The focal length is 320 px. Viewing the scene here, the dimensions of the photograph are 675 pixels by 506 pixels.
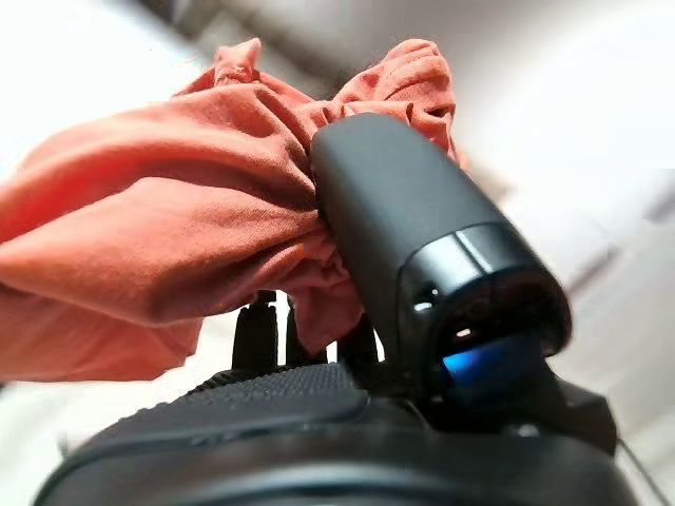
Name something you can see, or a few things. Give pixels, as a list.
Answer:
- cloth (158,241)

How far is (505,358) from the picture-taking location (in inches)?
2.09
